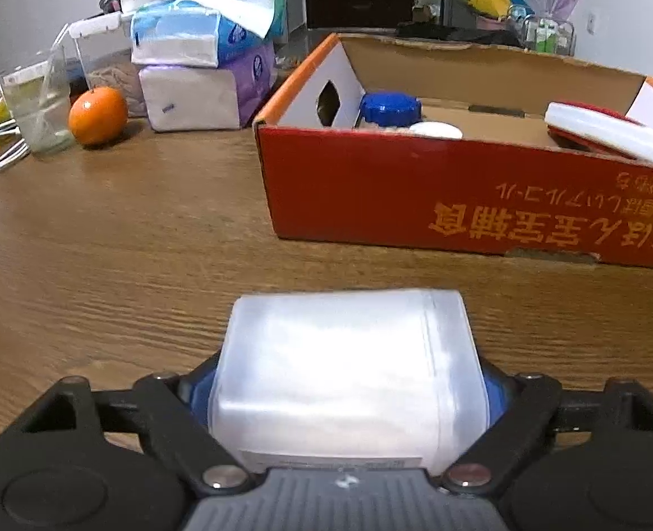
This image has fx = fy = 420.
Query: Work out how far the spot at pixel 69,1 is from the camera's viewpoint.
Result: Approximately 211 centimetres.
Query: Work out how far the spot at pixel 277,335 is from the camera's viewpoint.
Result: Approximately 13 centimetres.
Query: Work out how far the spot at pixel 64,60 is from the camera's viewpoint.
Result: Approximately 35 centimetres.
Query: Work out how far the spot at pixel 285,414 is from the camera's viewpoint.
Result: Approximately 10 centimetres.
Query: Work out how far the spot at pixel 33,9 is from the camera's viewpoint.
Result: Approximately 214 centimetres.
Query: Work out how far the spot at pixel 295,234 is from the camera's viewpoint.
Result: Approximately 23 centimetres.
